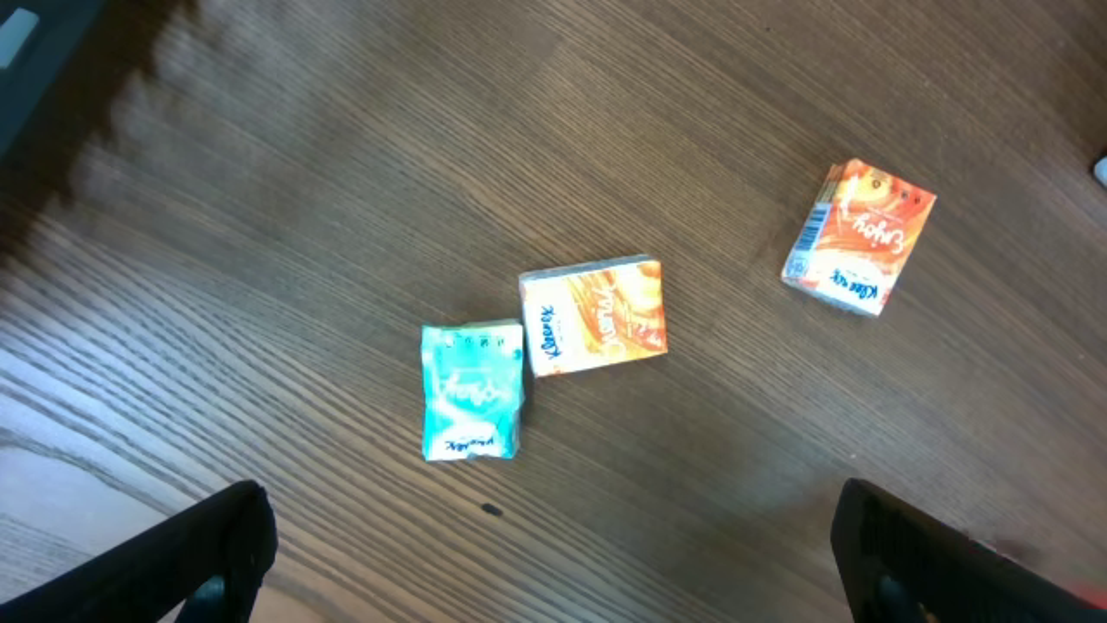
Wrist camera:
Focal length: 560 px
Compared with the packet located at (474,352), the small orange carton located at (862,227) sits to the right in the photo.
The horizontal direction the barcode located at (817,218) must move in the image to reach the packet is left.
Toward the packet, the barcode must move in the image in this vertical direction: down.
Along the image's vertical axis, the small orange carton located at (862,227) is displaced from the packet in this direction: up.
